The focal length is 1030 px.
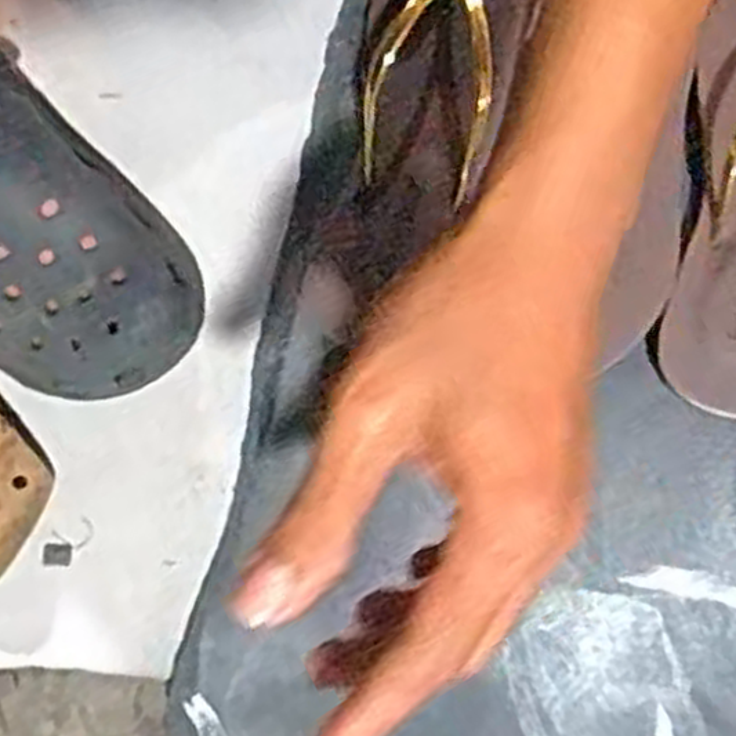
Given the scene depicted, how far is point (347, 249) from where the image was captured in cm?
50.9

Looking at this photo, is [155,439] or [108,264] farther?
[155,439]

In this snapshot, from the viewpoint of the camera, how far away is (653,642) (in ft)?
1.56

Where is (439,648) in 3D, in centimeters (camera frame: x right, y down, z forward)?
(1.9, 7.2, 27.9)

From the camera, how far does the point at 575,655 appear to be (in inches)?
18.82

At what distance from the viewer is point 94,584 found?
516 millimetres

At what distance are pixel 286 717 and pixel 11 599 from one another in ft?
0.46

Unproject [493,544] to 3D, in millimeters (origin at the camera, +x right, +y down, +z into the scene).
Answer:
(33, 44, 271)

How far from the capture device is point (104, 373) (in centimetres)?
48.7

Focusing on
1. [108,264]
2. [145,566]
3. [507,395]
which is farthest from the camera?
[145,566]

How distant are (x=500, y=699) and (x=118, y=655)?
0.586 feet

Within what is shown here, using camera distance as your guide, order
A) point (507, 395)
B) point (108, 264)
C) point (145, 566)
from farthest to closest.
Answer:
point (145, 566), point (108, 264), point (507, 395)

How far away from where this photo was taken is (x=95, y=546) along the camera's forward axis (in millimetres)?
519

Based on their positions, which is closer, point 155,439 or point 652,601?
point 652,601

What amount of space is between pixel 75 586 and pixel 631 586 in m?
0.26

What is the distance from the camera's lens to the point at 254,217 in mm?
523

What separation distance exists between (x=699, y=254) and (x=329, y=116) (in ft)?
0.65

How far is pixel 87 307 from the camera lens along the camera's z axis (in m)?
0.48

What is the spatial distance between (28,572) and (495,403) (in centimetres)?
32.1

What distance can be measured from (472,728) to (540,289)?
0.28 meters

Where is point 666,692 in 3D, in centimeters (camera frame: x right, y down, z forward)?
(13.4, 14.3, 47.4)

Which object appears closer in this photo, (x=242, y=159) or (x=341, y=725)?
(x=341, y=725)

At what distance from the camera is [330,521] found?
274 millimetres
